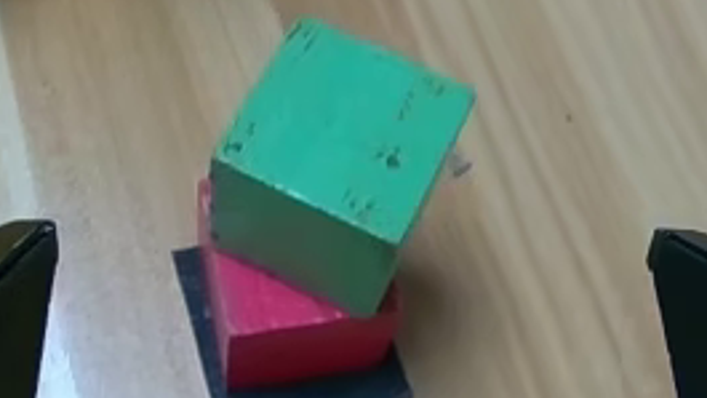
**Question:** Would you mind estimating how wide the small matte green cube is?
**Answer:** approx. 4.1 cm

**Question:** distance camera the red block
**Answer:** approx. 23.4 cm

**Question:** Find the distance between the red block at x=276, y=332 and the small matte green cube at x=324, y=169.
**Answer:** approx. 4.5 cm

